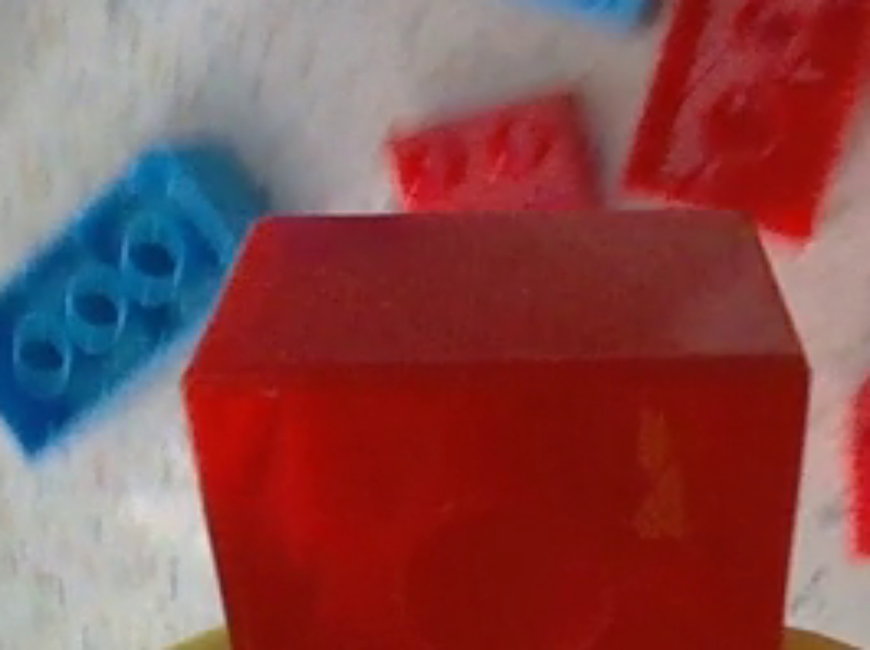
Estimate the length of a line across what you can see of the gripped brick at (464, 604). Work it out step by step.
Physical size ≈ 3.0 cm
Edge pixels: (224, 604), (783, 604)
Size in the image = 783 - 224 = 559 px
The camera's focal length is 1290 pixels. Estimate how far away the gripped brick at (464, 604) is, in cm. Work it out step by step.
Depth = focal length * physical size / size in the image = 1290 * 3.0 / 559 = 6.9 cm
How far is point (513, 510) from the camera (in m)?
0.067
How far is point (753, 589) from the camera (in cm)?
6.8
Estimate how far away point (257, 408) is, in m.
0.065
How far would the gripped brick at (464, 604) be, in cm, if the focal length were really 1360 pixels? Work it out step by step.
Depth = focal length * physical size / size in the image = 1360 * 3.0 / 559 = 7.3 cm
